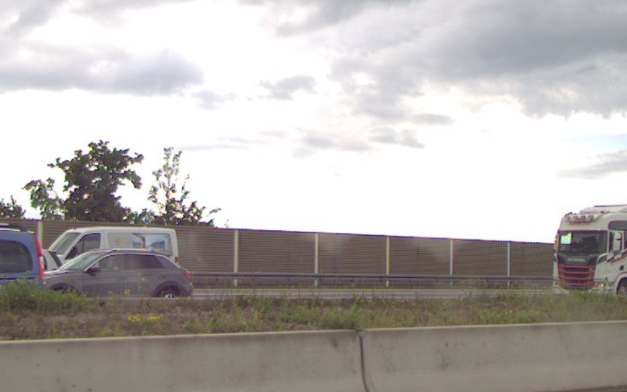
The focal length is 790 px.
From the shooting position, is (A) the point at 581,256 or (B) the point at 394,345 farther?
(A) the point at 581,256

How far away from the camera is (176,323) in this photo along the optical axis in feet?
26.5

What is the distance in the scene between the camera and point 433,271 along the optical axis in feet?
146

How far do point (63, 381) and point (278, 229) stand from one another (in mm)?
34873

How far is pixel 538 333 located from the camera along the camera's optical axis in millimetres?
9473

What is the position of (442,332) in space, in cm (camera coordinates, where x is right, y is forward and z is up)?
(134, 851, -138)

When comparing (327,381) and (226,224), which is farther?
(226,224)

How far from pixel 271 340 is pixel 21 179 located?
4544 cm

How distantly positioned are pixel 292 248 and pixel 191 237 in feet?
48.0

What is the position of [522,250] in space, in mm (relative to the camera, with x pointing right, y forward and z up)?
(13024, 52323, -3422)

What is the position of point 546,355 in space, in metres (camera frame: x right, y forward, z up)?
(2.65, 9.47, -1.78)

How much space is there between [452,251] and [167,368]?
43.1m

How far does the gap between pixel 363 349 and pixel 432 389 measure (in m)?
0.90

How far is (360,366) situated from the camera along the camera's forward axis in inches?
305

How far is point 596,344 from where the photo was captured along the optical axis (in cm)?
1009

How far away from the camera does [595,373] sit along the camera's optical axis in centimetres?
985

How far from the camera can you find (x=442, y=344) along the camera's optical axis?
8.52 meters

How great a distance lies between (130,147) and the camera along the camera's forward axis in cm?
4283

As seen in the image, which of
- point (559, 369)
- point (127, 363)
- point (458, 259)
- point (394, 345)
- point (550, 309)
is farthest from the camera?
point (458, 259)

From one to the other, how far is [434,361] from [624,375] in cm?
309

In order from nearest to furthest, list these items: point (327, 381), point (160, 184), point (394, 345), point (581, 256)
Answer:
1. point (327, 381)
2. point (394, 345)
3. point (581, 256)
4. point (160, 184)

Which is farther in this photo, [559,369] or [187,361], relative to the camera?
[559,369]

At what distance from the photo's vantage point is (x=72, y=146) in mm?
38389
